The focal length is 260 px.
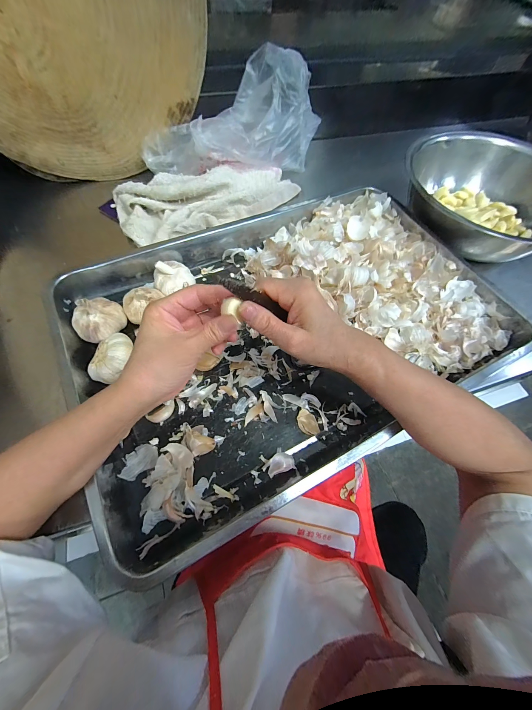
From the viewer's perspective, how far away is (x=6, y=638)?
0.485 ft

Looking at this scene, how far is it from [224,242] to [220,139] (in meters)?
0.174

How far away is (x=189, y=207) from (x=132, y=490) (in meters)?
0.436

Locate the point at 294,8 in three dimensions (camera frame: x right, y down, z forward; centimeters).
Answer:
(17.0, -208.8, 160.0)

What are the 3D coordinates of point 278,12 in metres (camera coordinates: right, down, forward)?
(0.074, -2.109, 1.633)

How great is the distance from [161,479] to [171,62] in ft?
2.006

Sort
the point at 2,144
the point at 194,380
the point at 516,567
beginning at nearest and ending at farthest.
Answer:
the point at 516,567, the point at 194,380, the point at 2,144

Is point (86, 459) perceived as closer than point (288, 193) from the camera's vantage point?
Yes

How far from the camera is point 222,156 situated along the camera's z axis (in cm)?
45.5

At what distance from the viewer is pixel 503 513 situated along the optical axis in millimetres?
228

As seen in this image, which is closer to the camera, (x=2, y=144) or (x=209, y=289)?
(x=209, y=289)

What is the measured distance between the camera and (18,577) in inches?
7.38

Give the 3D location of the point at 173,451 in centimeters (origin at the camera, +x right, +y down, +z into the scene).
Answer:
(-10.8, 11.2, 29.9)

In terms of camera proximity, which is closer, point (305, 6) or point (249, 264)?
point (249, 264)

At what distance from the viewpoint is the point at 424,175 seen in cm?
49.6

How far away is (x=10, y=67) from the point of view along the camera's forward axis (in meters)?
0.367

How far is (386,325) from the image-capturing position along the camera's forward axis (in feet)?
1.285

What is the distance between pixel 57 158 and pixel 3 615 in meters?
0.645

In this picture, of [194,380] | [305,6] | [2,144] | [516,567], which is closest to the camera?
[516,567]

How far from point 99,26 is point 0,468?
1.870 feet

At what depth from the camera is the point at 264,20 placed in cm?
171.5

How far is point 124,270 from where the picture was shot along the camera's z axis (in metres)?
0.409

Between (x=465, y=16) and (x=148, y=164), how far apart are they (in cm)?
186.1
